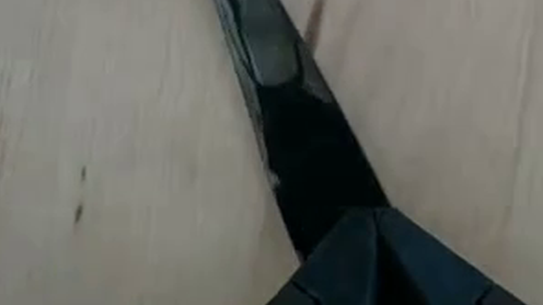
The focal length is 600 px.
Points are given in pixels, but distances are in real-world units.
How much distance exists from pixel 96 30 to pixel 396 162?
54 mm

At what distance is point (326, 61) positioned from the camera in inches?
3.79

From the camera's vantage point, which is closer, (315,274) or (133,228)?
(315,274)

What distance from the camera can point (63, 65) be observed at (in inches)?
3.91

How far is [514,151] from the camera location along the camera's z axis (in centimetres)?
9.4

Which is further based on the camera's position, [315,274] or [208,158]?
[208,158]

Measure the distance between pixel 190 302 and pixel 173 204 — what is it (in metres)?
0.02

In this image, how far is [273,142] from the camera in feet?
0.31

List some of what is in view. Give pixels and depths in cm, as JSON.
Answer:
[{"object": "thin utensil", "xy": [253, 13], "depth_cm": 9.5}]

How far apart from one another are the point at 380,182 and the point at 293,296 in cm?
3.1

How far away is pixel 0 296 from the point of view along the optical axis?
10.1 centimetres

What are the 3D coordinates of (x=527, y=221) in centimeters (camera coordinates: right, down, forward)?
(4.2, 1.1, 9.4)

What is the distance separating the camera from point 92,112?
0.325ft

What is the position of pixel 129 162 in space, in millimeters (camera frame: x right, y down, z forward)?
(-23, 2, 99)

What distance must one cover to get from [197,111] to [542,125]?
5.6 cm

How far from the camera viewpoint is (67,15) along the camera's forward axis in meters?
0.10

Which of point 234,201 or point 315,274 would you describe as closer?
point 315,274

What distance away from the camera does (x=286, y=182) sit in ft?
0.31
